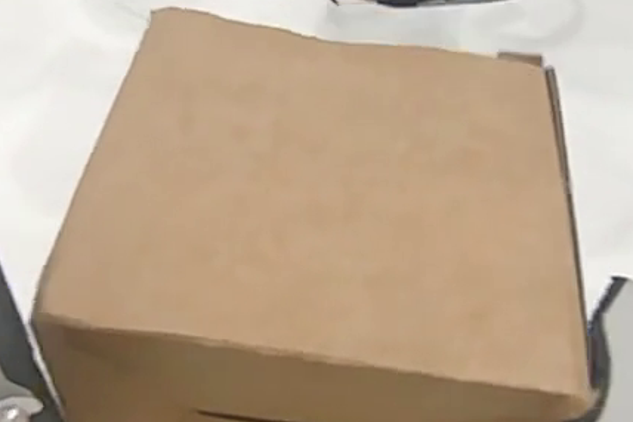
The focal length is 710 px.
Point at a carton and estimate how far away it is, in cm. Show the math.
Location: (320, 225)
Endpoints: (50, 253), (586, 328)
Size in pixels = √((586 - 50)² + (328 - 253)²) = 541 px
Physical size ≈ 7.6 cm
Depth = focal length × physical size / size in pixels = 710 × 7.6 / 541 = 10.0 cm
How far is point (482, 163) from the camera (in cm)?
11.7
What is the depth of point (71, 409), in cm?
11.3
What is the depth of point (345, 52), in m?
0.14
